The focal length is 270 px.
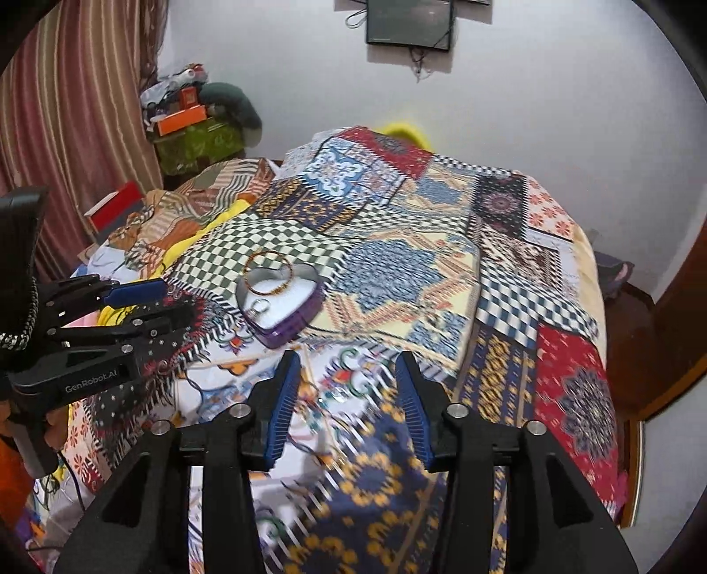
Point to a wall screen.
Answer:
(408,22)

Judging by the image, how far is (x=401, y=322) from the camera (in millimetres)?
258

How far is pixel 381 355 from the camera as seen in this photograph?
0.228 meters

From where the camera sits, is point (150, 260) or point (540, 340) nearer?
point (540, 340)

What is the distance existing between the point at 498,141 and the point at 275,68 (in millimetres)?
1270

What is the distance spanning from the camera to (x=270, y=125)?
1424 millimetres

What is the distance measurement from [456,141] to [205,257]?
4.235 feet

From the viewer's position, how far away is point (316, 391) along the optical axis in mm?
209

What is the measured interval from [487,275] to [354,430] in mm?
250

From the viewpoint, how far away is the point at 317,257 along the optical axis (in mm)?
363

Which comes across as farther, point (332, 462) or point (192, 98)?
point (192, 98)

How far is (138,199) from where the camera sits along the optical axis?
0.909 meters

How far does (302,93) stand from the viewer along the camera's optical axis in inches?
47.88

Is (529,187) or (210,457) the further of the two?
(529,187)

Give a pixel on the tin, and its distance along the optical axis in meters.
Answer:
(291, 329), 0.276 meters

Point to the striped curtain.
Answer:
[74,110]

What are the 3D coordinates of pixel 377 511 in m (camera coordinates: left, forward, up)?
(-0.021, 0.132, -0.140)

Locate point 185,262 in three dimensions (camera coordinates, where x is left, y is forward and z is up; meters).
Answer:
(0.253, 0.383, 0.048)

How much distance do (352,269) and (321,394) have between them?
17.5cm

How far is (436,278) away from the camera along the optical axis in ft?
1.019
